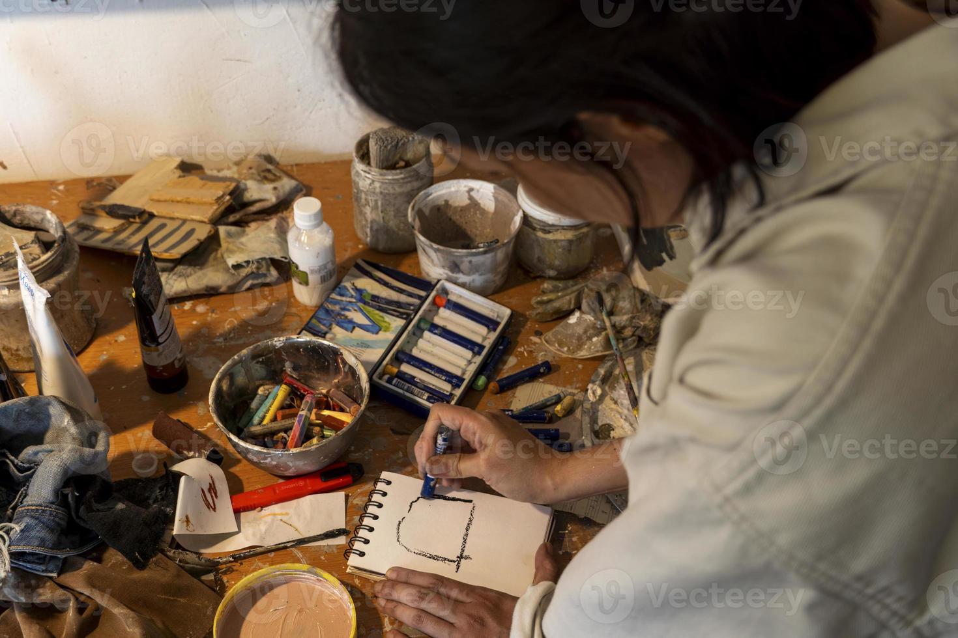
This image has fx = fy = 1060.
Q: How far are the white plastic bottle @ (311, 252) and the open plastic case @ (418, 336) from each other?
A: 0.5 ft
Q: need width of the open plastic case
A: 0.3 ft
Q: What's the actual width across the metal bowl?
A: 0.6 ft
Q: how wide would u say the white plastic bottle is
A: 0.2 ft
